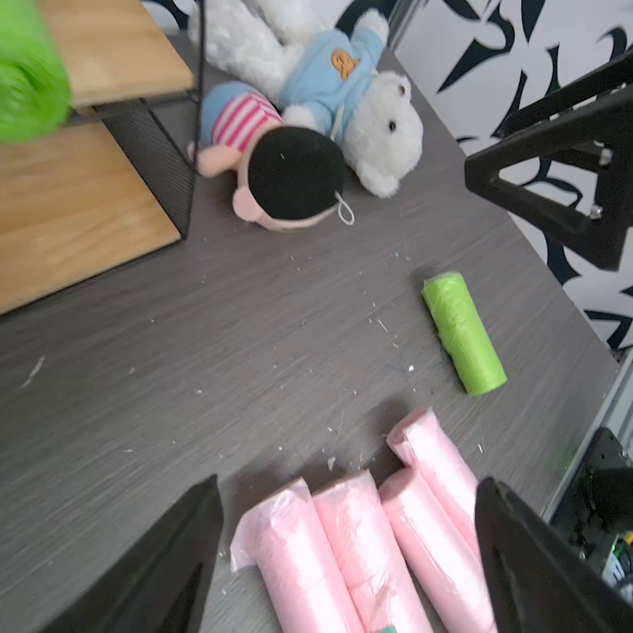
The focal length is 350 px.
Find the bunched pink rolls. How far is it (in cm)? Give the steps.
Pixel: (351, 548)
Opposite edges: (342, 573), (400, 550)
Size in pixels = sqrt((400 - 342)^2 + (573 - 550)^2) = 62 px
Physical size ≈ 4.9 cm
Distance from the camera = focal length * physical size / size in pixels = 350 * 4.9 / 62 = 27.7 cm
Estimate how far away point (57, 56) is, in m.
0.142
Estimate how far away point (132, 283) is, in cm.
31.1
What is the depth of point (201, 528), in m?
0.086
